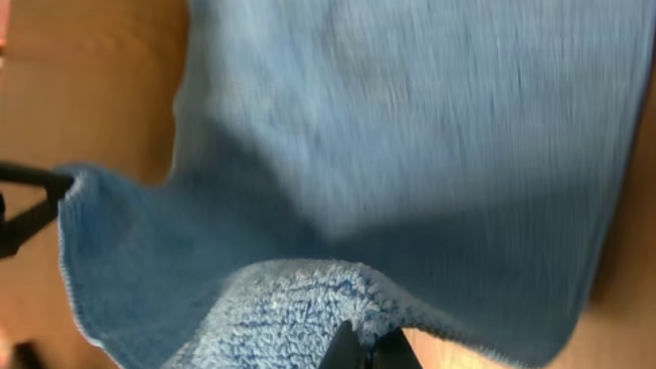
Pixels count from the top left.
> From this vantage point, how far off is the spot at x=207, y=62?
31.7 cm
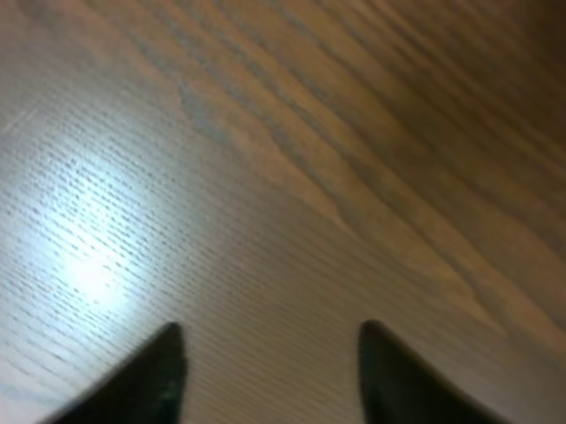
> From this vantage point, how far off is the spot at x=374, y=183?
18.7 cm
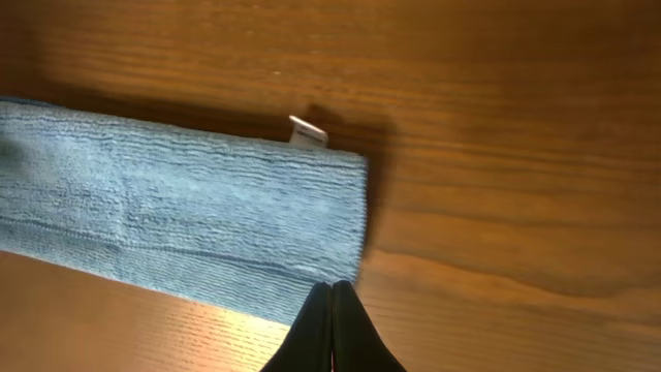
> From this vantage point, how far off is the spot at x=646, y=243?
17.1 cm
